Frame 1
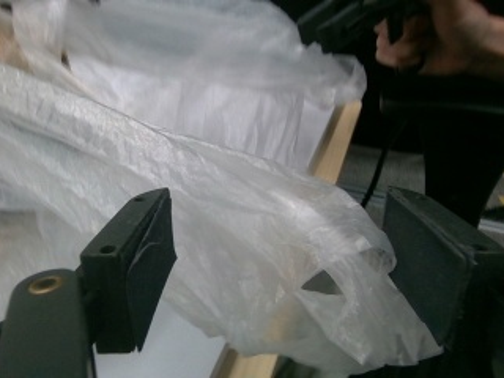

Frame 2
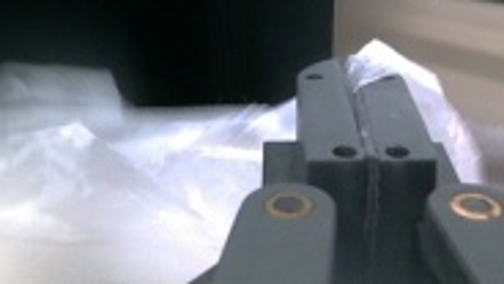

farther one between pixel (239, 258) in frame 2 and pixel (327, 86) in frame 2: pixel (327, 86) in frame 2
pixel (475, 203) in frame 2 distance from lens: 7.2 cm
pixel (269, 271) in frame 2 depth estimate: 6.3 cm
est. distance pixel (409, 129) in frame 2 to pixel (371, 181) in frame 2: 1.3 cm
